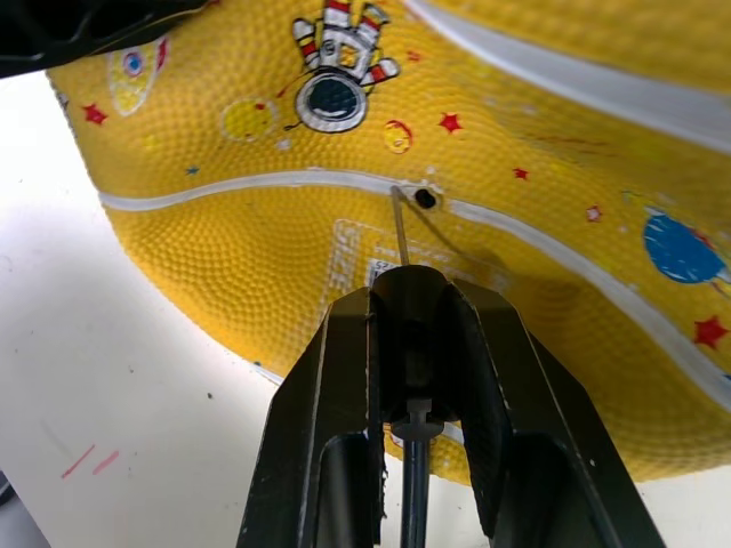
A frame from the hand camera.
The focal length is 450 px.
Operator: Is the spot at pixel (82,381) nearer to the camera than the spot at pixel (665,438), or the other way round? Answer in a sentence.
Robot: The spot at pixel (665,438) is nearer.
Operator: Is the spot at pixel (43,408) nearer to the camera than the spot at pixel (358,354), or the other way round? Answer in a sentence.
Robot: The spot at pixel (358,354) is nearer.
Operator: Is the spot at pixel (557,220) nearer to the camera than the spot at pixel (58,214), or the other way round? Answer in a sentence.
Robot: The spot at pixel (557,220) is nearer.
